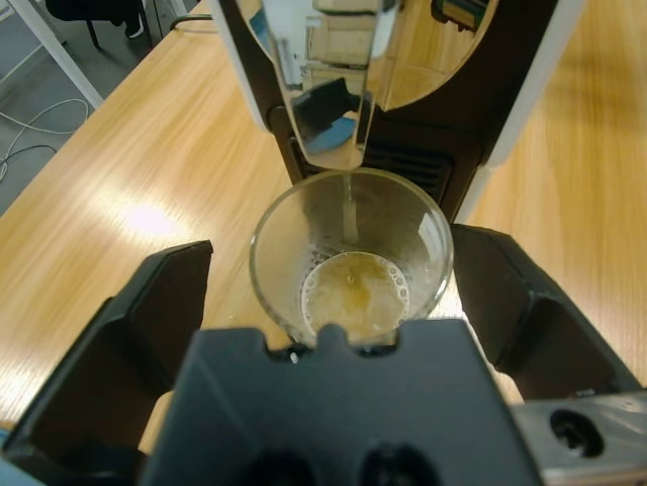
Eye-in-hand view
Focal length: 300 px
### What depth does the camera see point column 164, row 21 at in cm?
193.1 cm

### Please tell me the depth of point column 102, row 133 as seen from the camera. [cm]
32.6 cm

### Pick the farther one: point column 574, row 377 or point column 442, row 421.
point column 574, row 377

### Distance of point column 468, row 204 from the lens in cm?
14.5 cm

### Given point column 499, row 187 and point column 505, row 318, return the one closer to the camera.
point column 505, row 318

